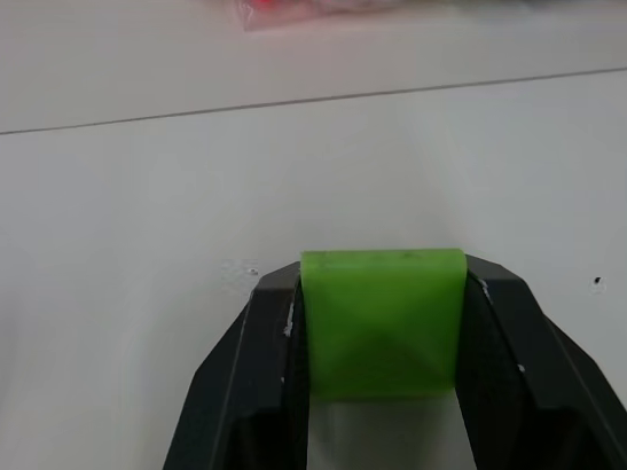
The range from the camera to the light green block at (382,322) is 8.0 centimeters.
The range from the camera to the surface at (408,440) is 8.8 centimeters.
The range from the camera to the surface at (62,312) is 11.0 centimeters.
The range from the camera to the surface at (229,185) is 13.6 centimeters.
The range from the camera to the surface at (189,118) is 15.8 centimeters.
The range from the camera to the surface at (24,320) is 10.9 centimeters.
